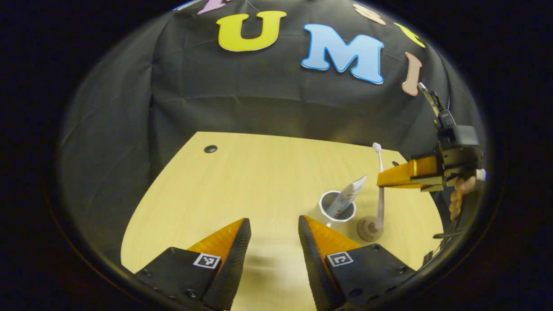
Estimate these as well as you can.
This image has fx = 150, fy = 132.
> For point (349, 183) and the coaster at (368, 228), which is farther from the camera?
point (349, 183)
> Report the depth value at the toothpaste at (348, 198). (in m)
0.230
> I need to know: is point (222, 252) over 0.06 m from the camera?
Yes.
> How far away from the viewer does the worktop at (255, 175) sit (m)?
0.461
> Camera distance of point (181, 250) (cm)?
6.0
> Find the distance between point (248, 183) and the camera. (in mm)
425
